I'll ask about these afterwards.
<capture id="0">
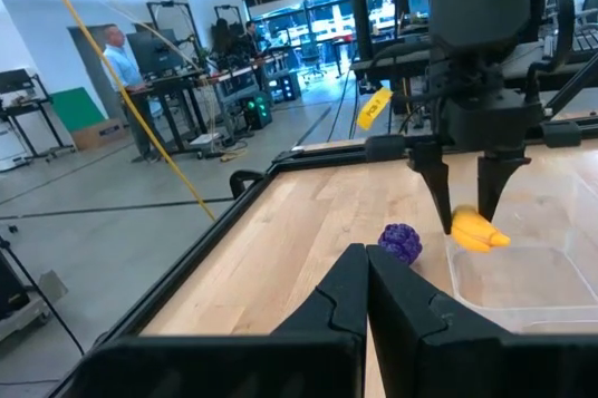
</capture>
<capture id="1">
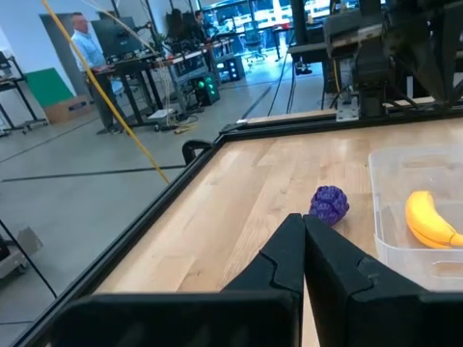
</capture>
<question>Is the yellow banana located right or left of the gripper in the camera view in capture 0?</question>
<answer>Right.</answer>
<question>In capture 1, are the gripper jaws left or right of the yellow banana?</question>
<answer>Left.</answer>
